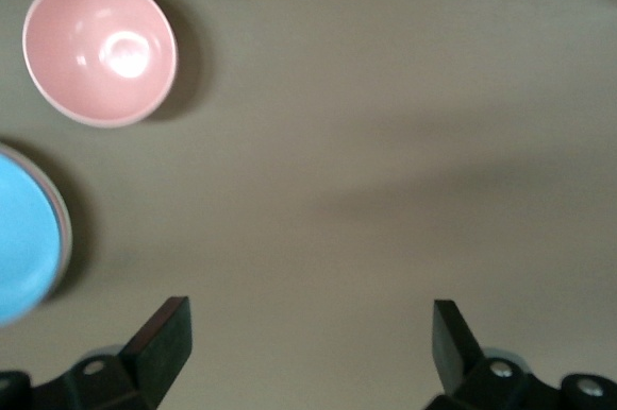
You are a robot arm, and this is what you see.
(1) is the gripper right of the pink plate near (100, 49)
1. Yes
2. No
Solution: 1. Yes
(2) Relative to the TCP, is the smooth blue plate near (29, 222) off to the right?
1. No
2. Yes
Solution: 1. No
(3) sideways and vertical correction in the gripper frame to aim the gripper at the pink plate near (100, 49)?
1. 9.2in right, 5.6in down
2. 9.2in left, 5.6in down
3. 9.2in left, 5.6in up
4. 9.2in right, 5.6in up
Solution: 3. 9.2in left, 5.6in up
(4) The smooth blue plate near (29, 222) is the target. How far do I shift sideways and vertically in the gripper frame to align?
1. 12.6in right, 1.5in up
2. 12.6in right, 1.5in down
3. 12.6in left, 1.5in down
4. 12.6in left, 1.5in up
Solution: 3. 12.6in left, 1.5in down
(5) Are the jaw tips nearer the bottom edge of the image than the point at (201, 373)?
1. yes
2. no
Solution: 2. no
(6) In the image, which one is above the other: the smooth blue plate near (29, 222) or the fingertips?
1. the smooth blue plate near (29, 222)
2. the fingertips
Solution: 1. the smooth blue plate near (29, 222)
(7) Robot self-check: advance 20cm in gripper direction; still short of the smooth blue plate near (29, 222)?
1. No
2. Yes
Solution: 2. Yes
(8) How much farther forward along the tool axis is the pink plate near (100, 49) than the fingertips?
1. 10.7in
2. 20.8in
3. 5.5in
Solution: 1. 10.7in
